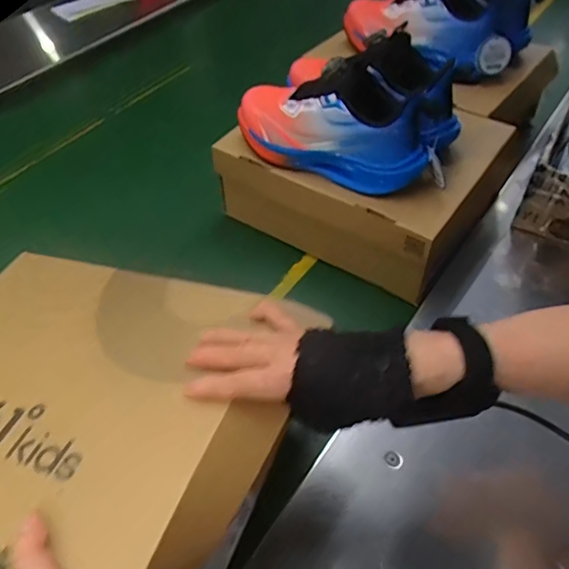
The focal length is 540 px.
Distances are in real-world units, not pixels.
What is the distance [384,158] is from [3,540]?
1.523 ft

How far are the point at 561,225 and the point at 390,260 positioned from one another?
224mm

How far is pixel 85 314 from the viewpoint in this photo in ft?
1.529

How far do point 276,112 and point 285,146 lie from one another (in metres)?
0.040

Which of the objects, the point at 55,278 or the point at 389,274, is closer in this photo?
the point at 55,278

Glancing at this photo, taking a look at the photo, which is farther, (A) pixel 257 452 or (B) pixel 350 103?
(B) pixel 350 103

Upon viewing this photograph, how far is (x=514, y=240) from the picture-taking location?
0.694m

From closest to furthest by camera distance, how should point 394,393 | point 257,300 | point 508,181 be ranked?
point 394,393 < point 257,300 < point 508,181

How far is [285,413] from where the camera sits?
36.8cm

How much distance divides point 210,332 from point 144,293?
0.098 metres

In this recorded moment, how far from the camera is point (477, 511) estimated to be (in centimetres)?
56.6

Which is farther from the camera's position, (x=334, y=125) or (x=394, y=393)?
(x=334, y=125)

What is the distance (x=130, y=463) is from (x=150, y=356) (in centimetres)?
8.8

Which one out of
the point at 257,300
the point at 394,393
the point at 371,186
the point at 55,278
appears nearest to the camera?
the point at 394,393

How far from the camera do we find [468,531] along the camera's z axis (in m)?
0.581

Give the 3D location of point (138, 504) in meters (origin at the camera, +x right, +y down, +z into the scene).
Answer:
(-0.091, 0.136, 0.334)

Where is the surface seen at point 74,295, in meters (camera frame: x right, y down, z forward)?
(-0.191, 0.010, 0.489)

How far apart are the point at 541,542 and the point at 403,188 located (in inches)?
15.42

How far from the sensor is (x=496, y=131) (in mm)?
633

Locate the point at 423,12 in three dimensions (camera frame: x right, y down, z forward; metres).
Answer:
(0.177, -0.345, 0.683)

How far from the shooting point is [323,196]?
60.4 cm

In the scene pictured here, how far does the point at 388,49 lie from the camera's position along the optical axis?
22.19 inches

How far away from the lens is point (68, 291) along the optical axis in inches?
19.47
